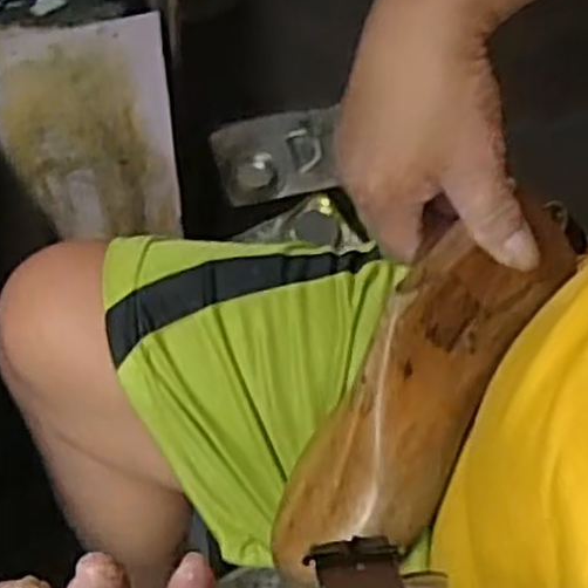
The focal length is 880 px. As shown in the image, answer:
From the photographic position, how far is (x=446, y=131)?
411 millimetres

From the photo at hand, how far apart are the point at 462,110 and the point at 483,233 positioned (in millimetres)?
64

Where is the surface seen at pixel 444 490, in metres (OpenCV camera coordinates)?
(0.069, 0.094, 0.447)

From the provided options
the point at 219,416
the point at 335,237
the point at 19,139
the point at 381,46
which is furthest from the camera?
the point at 335,237

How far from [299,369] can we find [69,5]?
0.375 meters

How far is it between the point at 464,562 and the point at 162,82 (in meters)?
0.501

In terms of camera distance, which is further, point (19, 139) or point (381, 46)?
point (19, 139)

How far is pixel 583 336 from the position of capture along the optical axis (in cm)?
36.4

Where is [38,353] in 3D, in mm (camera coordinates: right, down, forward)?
(-157, 36, 521)

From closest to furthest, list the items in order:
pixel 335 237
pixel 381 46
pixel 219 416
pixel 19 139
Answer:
1. pixel 381 46
2. pixel 219 416
3. pixel 19 139
4. pixel 335 237

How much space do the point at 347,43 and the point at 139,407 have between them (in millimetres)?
1298

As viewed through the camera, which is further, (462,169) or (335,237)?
(335,237)

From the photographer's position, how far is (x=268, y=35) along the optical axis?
60.84 inches

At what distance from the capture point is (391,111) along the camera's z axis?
1.355ft

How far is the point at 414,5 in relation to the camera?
402 mm

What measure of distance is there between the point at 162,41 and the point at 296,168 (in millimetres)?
270

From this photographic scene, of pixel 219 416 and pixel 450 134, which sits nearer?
pixel 450 134

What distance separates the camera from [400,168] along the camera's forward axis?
417 millimetres

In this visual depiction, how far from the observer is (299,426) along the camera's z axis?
0.523m

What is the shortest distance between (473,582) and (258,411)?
17.5cm

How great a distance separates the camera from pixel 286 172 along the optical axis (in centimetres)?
95.5

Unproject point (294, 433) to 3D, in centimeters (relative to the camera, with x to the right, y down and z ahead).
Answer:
(-0.2, 8.1, 52.2)

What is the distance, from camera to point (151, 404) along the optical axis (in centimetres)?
51.2
